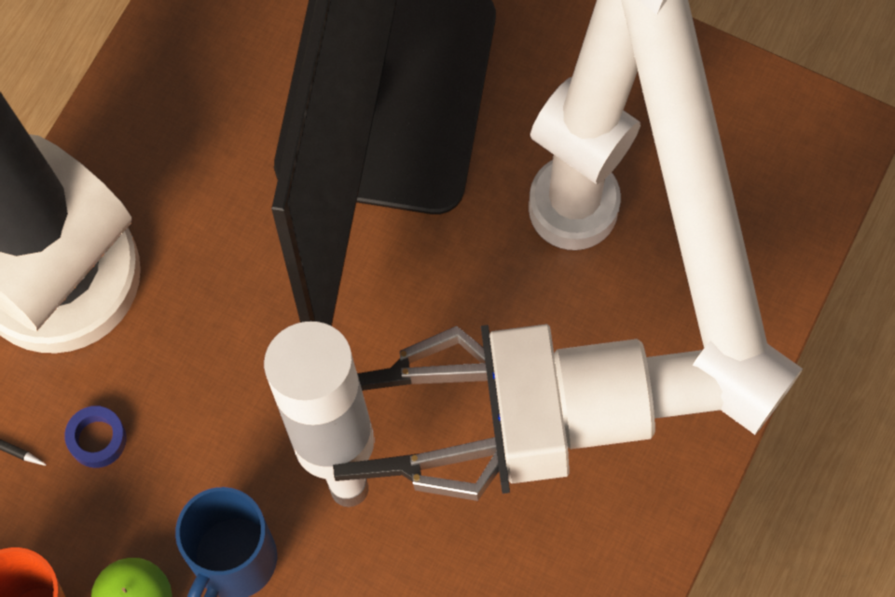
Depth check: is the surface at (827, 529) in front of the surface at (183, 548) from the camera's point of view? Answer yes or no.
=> no
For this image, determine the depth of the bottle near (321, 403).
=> About 132 centimeters.
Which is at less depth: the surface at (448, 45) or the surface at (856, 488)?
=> The closer one is the surface at (448, 45).
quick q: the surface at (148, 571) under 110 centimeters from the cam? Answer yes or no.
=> no
